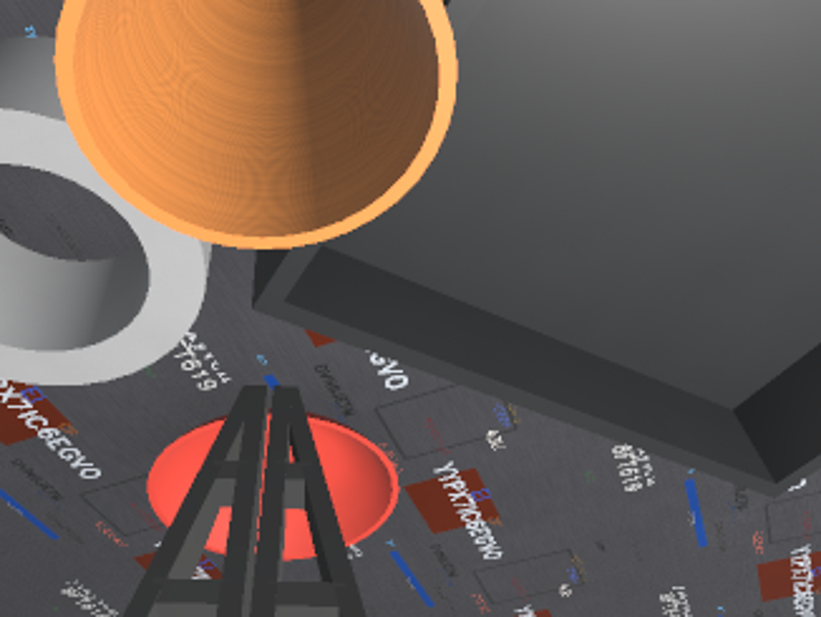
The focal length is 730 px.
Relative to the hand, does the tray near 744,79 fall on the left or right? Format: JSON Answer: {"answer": "right"}
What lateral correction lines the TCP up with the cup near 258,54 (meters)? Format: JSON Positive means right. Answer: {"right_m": -0.010}
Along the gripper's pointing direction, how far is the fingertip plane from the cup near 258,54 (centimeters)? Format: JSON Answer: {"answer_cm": 10.0}
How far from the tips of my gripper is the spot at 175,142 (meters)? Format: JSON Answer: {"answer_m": 0.059}
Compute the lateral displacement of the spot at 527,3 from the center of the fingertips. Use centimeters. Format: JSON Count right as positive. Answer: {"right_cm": 7.0}
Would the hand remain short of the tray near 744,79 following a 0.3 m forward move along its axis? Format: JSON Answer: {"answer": false}
